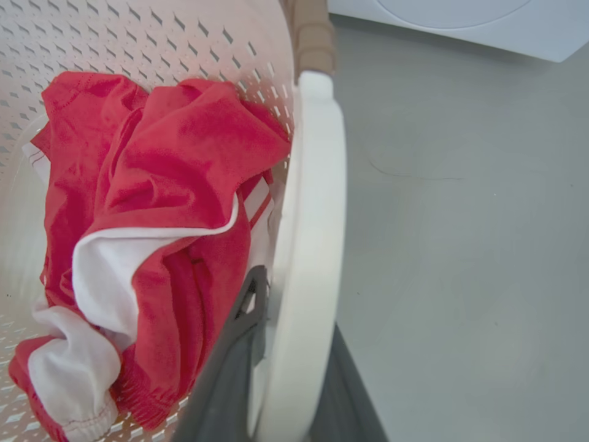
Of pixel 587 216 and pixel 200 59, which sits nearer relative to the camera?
pixel 200 59

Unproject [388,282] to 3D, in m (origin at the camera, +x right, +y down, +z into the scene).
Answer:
(0.065, 0.044, 0.217)

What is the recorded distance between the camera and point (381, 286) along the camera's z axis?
0.217m

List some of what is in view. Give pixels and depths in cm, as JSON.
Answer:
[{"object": "white washing machine", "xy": [464, 18], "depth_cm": 20.0}]

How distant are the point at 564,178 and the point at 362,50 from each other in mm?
167

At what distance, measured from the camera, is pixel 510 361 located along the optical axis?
20.6cm

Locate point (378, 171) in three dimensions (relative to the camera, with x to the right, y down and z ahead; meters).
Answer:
(0.060, -0.035, 0.222)

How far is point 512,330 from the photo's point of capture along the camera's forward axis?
207mm

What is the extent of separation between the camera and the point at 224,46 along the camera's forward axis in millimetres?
134

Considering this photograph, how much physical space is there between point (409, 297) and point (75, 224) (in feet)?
0.746

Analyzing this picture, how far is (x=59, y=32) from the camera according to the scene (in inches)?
6.05

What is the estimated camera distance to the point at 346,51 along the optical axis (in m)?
0.230

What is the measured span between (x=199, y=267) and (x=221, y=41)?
4.09 inches

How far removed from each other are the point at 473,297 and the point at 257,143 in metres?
0.180

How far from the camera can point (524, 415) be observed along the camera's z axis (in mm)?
202

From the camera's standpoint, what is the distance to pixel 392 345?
0.215 meters

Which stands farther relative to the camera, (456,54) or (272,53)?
(456,54)
